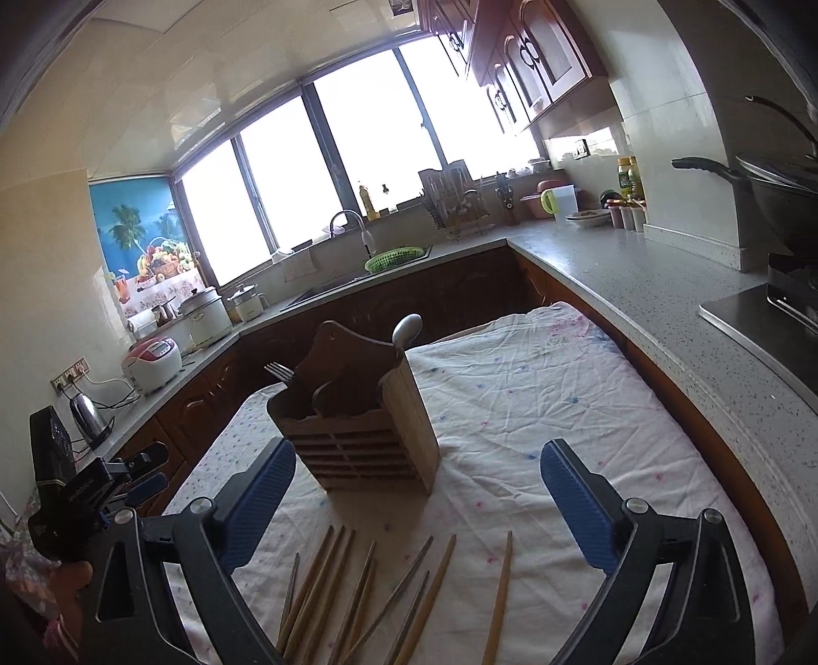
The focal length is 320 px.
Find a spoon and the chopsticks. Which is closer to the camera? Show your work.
Spoon: at (408, 328), depth ≈ 28.7 cm
Chopsticks: at (353, 589), depth ≈ 21.0 cm
Depths: 21.0 < 28.7
Answer: chopsticks
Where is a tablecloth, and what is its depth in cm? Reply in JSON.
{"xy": [537, 399], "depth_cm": 35.6}
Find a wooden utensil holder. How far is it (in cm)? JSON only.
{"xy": [363, 435], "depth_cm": 26.8}
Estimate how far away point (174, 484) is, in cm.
85.0
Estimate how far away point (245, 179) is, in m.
1.75
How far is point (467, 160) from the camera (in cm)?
161.2
